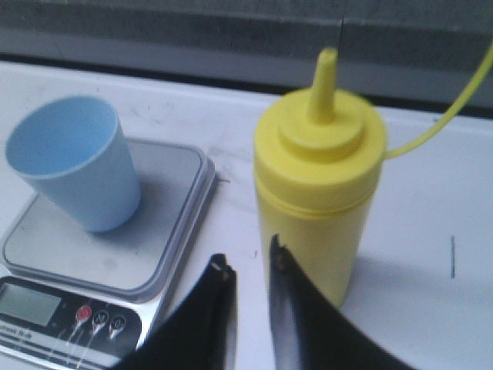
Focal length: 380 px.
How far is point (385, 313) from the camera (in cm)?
27.9
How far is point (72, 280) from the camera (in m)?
0.281
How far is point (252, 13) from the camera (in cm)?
37.5
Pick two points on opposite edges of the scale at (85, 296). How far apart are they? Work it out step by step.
Actual size ≈ 14.3 cm
Edge pixels: (18, 219), (175, 279)
Size in pixels = sqrt((175 - 18)^2 + (279 - 219)^2) = 168 px
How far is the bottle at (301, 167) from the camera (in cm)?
16.7
